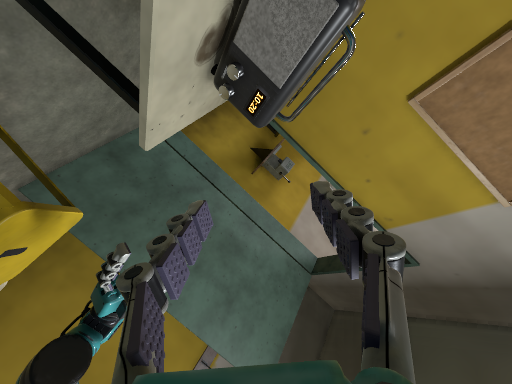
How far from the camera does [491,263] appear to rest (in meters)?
1.06

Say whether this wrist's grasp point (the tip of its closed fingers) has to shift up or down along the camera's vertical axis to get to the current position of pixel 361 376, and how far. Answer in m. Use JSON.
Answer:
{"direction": "down", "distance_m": 0.025}

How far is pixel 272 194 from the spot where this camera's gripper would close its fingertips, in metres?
2.45

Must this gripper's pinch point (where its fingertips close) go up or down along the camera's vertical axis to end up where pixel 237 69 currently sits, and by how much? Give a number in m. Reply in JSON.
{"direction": "up", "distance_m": 0.225}

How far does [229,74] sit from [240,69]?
2.3 cm

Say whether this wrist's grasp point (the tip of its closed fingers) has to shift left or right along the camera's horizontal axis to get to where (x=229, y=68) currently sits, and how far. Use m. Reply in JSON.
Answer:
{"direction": "left", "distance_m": 0.048}

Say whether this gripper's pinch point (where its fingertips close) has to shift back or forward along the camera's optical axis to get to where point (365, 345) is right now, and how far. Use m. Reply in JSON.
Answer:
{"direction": "back", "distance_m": 0.092}

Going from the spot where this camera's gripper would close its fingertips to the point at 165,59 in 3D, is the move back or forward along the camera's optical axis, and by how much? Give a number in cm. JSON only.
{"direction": "forward", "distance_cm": 14.9}

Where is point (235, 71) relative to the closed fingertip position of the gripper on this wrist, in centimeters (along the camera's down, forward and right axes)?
(-22.4, 21.5, -3.8)

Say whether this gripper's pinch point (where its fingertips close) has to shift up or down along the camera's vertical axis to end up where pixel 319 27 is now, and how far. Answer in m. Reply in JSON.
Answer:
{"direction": "up", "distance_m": 0.231}

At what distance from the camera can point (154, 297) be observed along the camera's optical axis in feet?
0.30

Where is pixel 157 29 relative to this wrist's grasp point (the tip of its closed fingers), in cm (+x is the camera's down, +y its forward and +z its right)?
(-20.8, 10.1, -11.9)

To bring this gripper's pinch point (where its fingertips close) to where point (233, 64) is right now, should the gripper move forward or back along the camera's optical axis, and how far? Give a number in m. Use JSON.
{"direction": "forward", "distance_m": 0.211}

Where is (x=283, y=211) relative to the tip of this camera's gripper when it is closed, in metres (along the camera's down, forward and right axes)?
(0.223, 2.416, 0.333)

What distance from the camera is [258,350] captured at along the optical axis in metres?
1.52

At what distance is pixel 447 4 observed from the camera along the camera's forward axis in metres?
0.62

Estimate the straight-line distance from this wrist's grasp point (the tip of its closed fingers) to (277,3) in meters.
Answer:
0.30

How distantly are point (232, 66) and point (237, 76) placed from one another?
0.056ft

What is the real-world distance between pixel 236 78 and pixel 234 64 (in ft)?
0.07

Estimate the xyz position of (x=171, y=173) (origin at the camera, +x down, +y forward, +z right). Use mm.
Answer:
(-154, 1751, -703)
